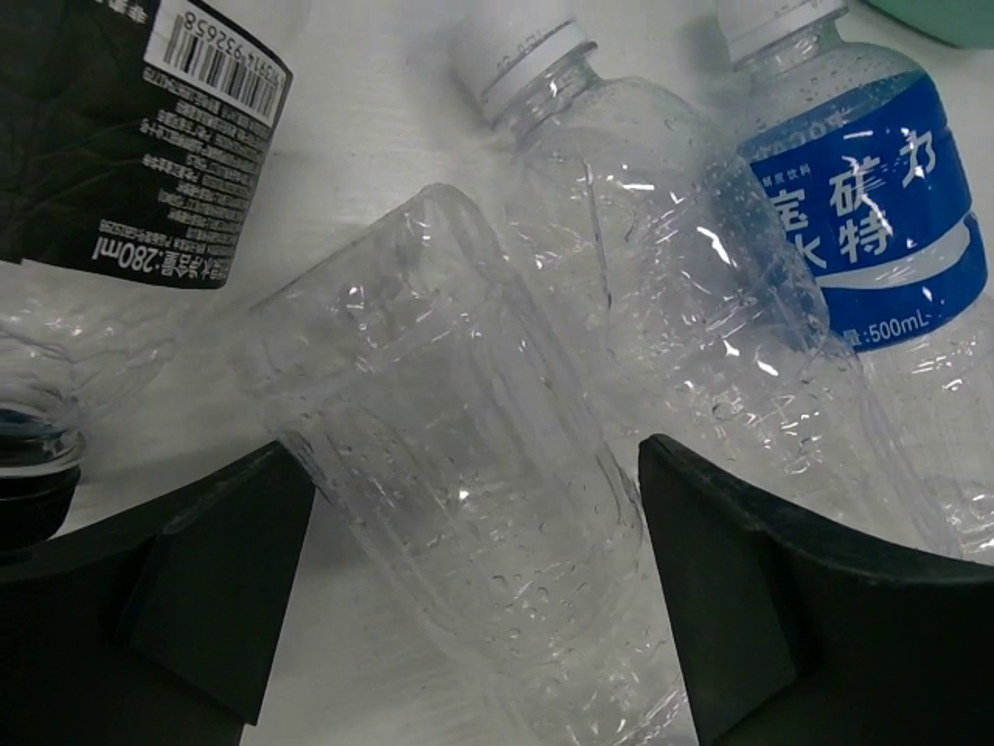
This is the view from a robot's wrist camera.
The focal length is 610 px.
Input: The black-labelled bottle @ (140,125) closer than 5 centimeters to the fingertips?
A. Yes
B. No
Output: B.
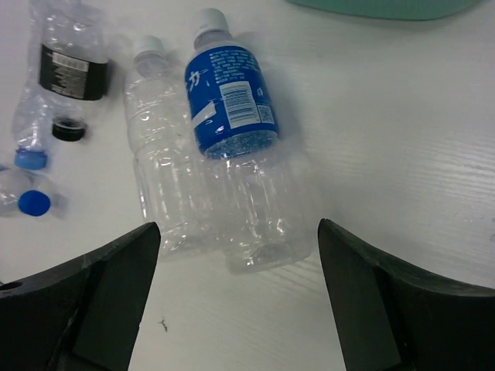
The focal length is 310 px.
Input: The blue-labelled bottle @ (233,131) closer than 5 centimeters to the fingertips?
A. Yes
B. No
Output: B.
